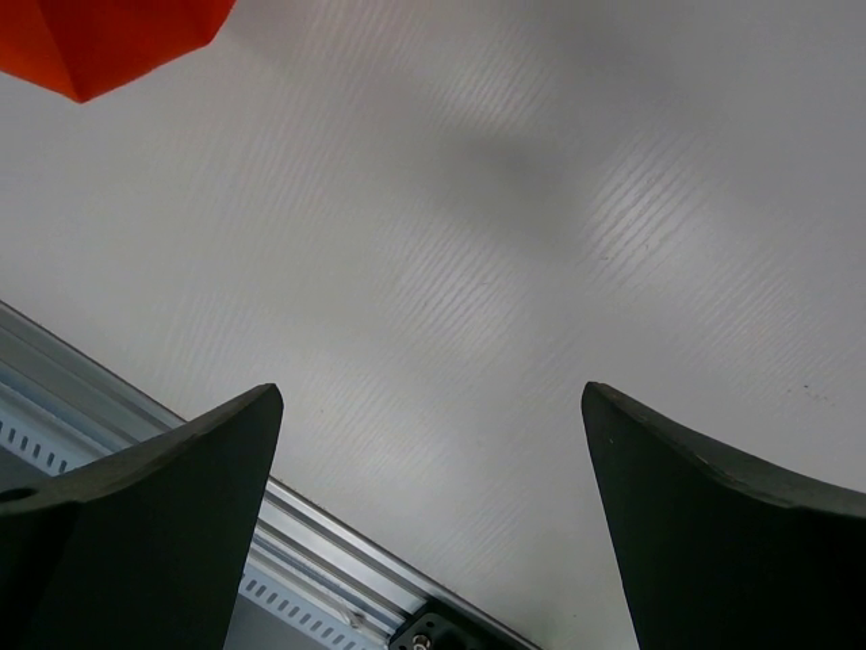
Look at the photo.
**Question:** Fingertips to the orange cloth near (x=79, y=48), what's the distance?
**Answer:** I estimate 13.1 centimeters.

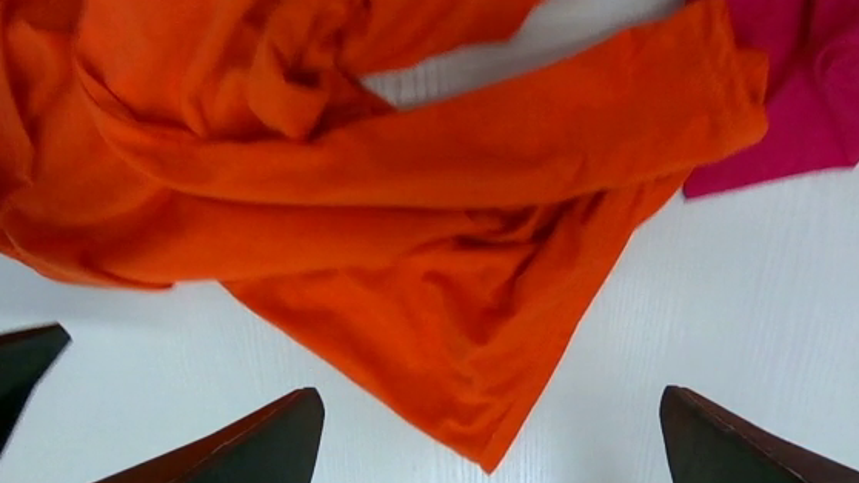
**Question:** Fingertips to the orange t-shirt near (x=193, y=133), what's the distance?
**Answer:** I estimate 22.4 centimeters.

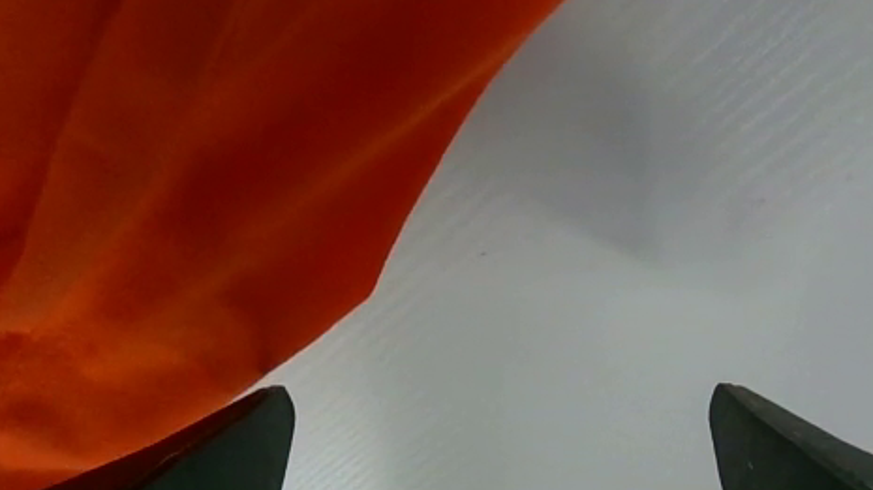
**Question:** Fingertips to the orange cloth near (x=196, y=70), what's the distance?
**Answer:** I estimate 8.1 centimeters.

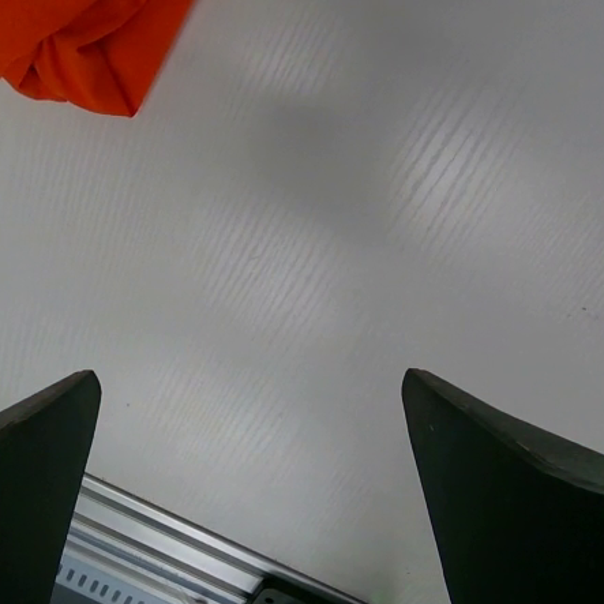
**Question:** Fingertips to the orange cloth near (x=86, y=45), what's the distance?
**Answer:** I estimate 18.4 centimeters.

